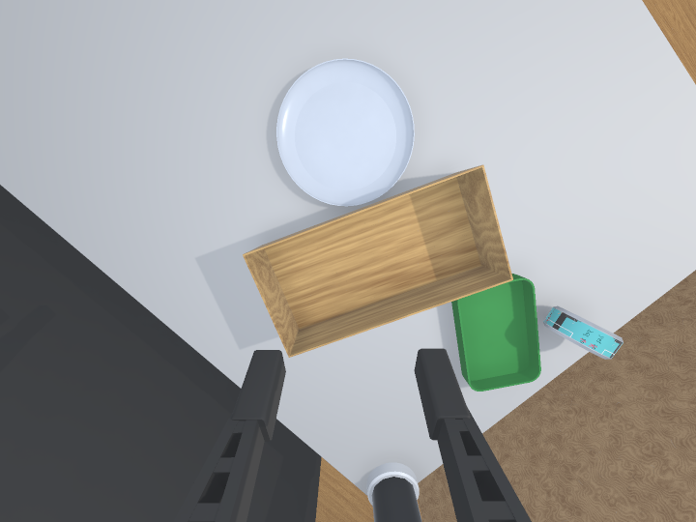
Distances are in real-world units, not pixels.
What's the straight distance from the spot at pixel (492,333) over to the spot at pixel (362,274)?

Around 22.7 cm

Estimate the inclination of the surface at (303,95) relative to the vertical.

Around 69°

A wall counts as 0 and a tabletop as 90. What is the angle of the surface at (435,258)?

Around 90°

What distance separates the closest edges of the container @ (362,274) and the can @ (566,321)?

Around 11.1 cm

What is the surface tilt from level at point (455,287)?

Around 90°

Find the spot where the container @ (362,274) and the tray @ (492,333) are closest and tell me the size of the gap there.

Around 1.6 cm

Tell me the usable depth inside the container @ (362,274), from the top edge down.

Around 7.8 cm

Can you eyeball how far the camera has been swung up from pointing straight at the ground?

Around 11°

